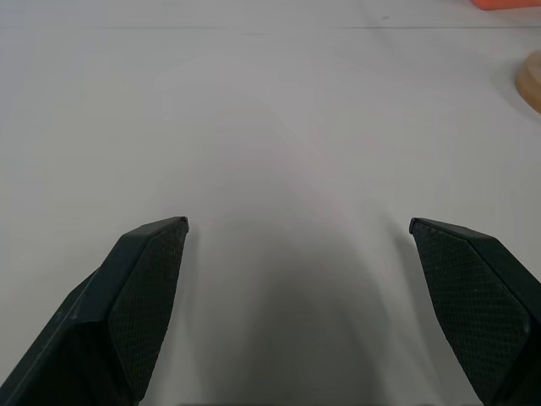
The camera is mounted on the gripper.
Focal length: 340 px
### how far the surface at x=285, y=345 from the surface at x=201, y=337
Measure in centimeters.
About 2.4 centimeters

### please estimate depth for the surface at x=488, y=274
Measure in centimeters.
About 6.6 centimeters

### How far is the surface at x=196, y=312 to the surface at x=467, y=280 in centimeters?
About 7.3 centimeters

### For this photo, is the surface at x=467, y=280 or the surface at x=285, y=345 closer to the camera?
The surface at x=467, y=280

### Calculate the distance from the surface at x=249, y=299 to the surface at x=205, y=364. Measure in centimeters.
About 2.3 centimeters

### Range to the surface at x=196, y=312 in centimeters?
About 10.1 centimeters

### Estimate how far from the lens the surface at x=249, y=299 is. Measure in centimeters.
About 10.4 centimeters

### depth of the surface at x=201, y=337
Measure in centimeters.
About 9.6 centimeters

